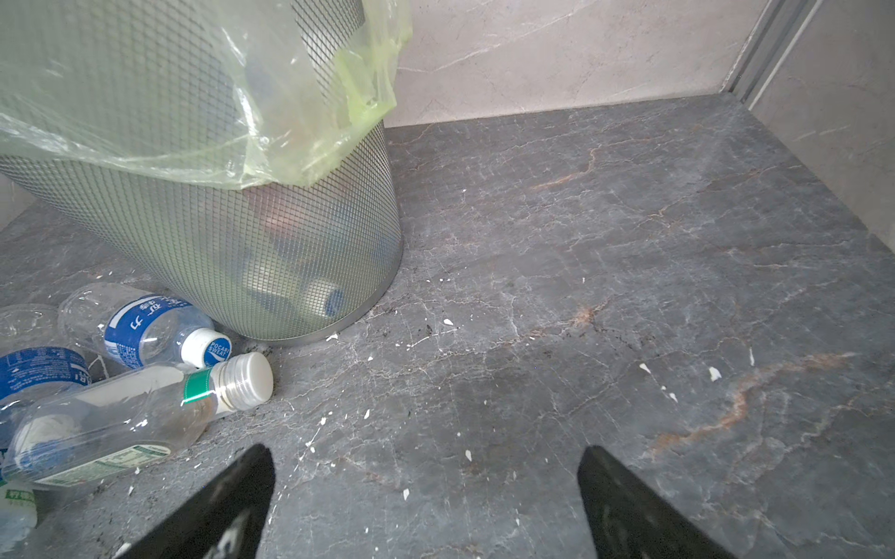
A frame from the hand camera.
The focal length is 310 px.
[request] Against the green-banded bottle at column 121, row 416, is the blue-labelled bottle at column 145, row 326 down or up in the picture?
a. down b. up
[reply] b
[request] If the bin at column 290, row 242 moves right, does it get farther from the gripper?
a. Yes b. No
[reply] b
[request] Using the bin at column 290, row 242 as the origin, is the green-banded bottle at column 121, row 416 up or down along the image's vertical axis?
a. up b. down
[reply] b
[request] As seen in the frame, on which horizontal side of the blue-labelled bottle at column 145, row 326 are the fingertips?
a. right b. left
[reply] a
